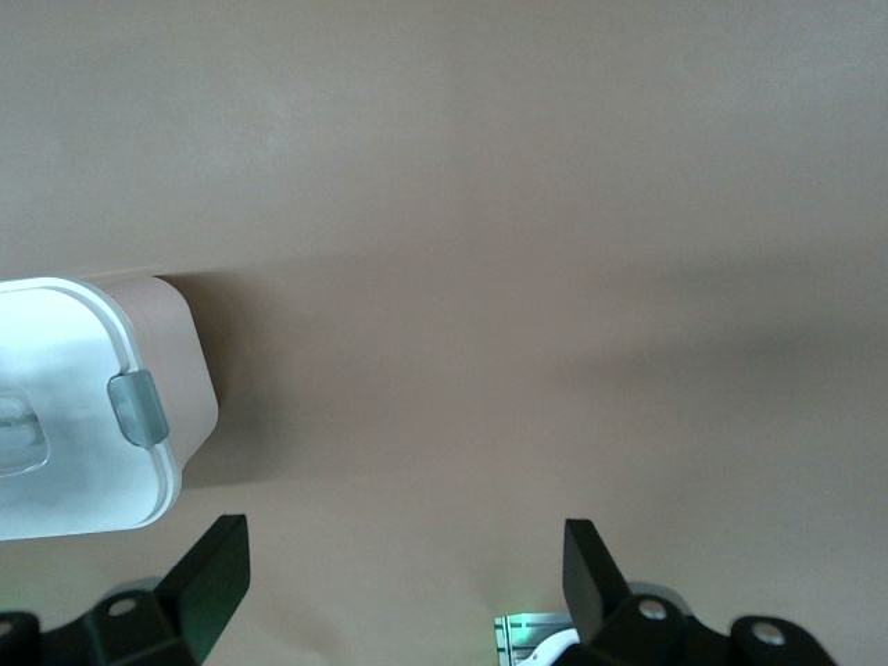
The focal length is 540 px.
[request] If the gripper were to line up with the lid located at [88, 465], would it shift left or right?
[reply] left
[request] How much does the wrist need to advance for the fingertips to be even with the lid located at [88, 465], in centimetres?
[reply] 30.7
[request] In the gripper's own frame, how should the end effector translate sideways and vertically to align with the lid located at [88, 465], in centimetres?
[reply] 30.9 to the left, then 9.3 down
